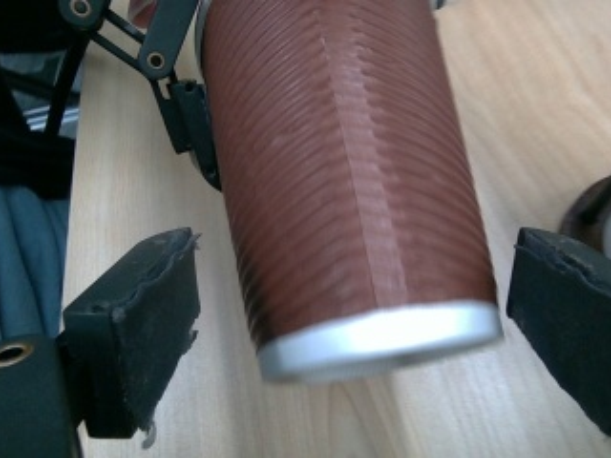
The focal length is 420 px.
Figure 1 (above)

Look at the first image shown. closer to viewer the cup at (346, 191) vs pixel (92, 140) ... The cup at (346, 191)
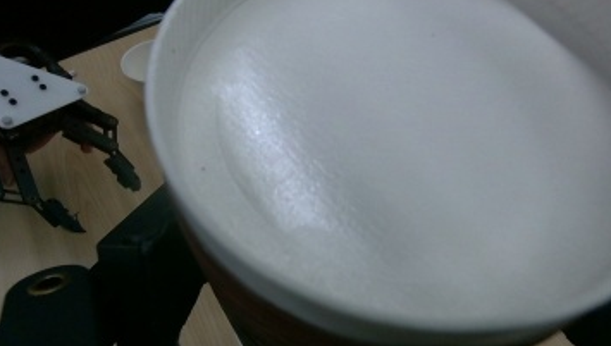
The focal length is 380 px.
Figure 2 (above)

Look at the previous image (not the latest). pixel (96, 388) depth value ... 67 millimetres
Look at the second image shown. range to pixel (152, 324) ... 69 millimetres
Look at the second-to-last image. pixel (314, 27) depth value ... 95 millimetres
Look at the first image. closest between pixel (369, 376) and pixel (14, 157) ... Pixel (369, 376)
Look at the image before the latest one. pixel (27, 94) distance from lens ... 1124 millimetres
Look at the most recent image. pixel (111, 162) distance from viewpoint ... 352 millimetres
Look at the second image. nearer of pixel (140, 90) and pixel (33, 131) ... Pixel (33, 131)
